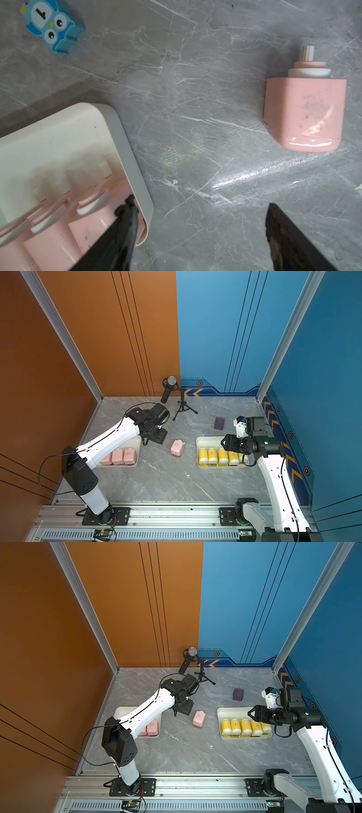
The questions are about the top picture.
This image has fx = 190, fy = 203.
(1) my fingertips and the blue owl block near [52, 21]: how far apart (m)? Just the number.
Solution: 0.284
